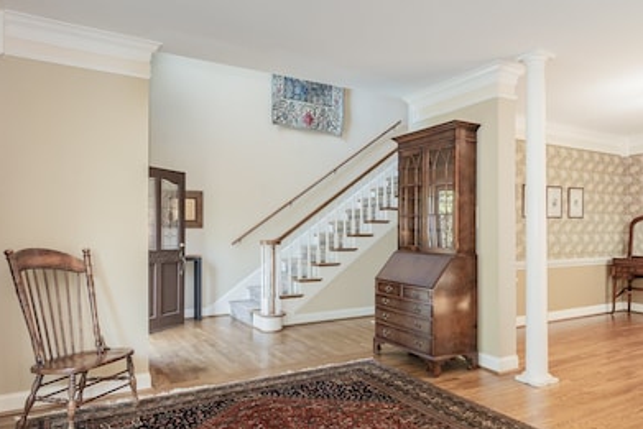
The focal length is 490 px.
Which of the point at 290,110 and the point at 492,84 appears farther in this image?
the point at 290,110

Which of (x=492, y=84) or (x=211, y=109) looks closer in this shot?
(x=492, y=84)

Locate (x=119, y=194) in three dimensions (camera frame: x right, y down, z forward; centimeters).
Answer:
(-150, -14, 396)

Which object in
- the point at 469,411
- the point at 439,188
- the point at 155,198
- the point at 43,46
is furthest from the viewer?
the point at 155,198

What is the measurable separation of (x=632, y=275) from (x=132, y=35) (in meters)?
6.84

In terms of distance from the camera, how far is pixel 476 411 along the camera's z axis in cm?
318

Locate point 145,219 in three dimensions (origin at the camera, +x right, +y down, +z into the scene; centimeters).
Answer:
(-134, 5, 404)

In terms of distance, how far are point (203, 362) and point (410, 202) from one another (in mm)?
2499

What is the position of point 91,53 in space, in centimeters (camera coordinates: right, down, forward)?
(-165, -117, 390)

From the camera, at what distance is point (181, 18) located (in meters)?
3.57

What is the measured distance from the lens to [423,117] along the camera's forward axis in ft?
17.2

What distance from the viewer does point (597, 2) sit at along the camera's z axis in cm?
299

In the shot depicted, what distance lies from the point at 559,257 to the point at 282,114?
15.0 ft

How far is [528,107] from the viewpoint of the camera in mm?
3963

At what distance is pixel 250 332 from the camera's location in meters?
5.94

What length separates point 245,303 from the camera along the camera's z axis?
688 cm

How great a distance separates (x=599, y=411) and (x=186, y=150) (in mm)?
5861

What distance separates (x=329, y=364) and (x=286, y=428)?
146cm

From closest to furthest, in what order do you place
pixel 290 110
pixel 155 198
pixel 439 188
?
pixel 439 188 < pixel 155 198 < pixel 290 110

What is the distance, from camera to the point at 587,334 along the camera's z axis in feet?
17.8

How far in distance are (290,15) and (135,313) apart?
2512mm

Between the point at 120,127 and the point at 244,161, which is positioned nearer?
the point at 120,127

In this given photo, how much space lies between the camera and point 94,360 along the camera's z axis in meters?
3.25
